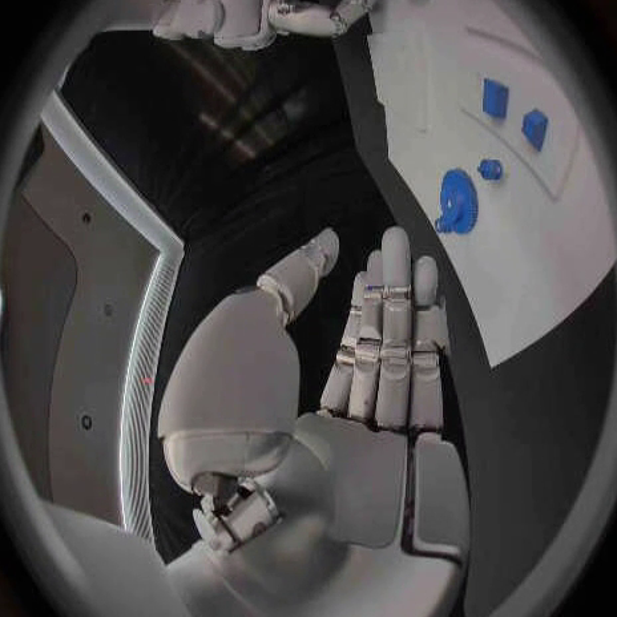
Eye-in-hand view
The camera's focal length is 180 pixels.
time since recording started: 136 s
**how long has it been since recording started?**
it's been 136 seconds since recording started.

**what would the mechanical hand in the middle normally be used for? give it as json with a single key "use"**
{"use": "gripping and handling objects"}

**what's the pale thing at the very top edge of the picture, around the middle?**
it looks like part of another robot hand.

**Work out how far the spot at pixel (x=455, y=198) is from the spot at (x=244, y=164). Give it in cm.**
122.8 centimetres

**Quick one: depth of the spot at pixel (x=455, y=198), in cm?**
14.3 centimetres

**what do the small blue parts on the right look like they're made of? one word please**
plastic

